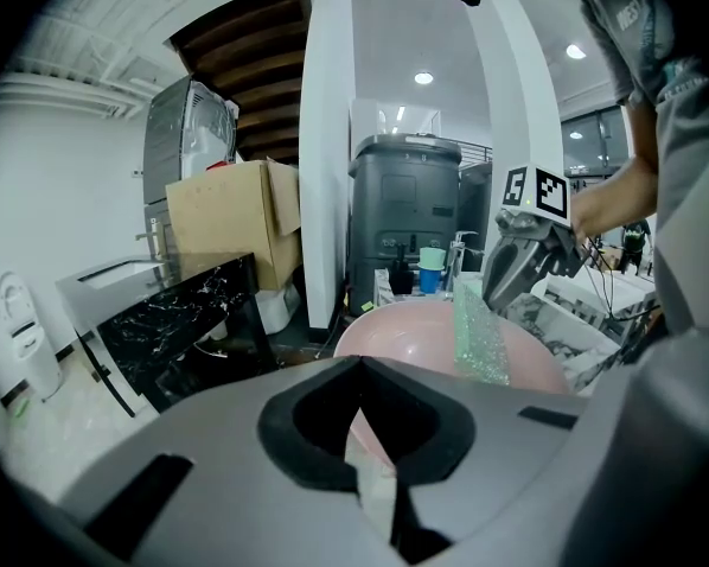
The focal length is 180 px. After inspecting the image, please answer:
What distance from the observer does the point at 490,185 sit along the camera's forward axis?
0.79 meters

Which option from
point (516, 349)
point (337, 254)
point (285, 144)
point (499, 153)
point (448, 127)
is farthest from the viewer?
point (448, 127)

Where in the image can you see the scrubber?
(478, 333)

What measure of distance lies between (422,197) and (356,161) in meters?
0.37

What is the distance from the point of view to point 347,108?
132.1 centimetres

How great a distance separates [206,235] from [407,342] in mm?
764

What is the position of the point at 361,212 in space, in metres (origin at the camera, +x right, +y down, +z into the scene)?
(0.031, -0.339, 0.819)

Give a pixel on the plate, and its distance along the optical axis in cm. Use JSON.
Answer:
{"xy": [412, 338], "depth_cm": 25.7}

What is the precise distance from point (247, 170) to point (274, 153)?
6.629ft

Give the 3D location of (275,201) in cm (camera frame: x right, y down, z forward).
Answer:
(-25.8, -26.6, 52.3)

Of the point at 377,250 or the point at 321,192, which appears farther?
the point at 377,250

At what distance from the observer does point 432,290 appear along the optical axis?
0.48 meters

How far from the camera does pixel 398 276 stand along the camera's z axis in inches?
18.29

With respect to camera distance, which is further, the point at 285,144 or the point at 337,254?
the point at 285,144

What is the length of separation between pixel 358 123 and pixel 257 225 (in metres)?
1.71

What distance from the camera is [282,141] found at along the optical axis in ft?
5.55

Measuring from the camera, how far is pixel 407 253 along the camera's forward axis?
2.738 ft

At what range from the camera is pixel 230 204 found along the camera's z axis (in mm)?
514

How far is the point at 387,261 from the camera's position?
2.799ft
